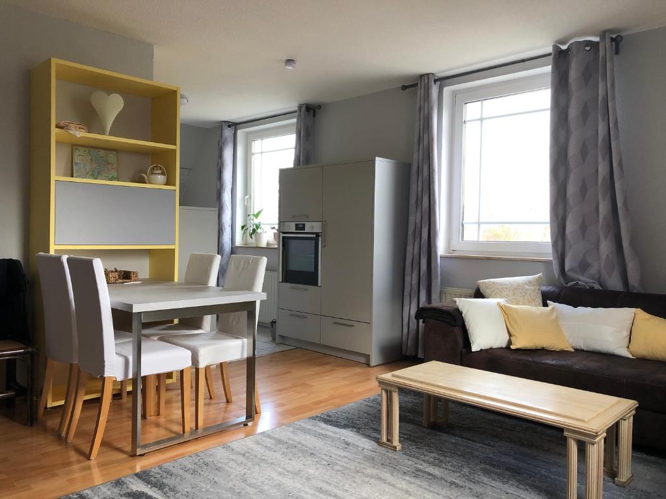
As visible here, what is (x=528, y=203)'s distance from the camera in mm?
4383

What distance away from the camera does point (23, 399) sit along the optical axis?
345 cm

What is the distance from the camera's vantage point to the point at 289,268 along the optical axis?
5289mm

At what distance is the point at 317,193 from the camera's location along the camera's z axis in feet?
16.3

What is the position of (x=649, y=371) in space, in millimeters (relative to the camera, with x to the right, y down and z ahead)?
(1641, 632, 2859)

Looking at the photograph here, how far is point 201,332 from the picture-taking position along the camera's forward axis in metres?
3.43

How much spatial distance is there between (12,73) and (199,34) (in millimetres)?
1220

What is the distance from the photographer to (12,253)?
137 inches

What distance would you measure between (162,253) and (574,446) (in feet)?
9.68

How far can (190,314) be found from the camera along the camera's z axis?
2.80 m

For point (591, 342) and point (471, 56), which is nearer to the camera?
point (591, 342)

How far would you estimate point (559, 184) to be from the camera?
394cm

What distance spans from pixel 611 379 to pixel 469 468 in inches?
37.0

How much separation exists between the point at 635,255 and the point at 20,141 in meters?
4.04

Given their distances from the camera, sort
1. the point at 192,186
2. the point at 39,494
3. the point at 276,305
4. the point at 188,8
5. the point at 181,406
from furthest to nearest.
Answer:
the point at 192,186 → the point at 276,305 → the point at 188,8 → the point at 181,406 → the point at 39,494

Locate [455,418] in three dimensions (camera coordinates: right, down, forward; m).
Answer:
(0.73, 1.01, 3.30)

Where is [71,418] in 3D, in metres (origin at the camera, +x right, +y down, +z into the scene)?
(-1.35, 0.87, 2.85)

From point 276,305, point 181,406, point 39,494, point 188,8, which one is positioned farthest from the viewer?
point 276,305

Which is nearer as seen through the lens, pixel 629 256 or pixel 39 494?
pixel 39 494

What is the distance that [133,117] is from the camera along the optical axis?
4.03 metres

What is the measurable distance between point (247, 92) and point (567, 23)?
3.00 m

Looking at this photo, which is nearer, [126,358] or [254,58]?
[126,358]

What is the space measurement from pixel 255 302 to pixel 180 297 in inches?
17.4
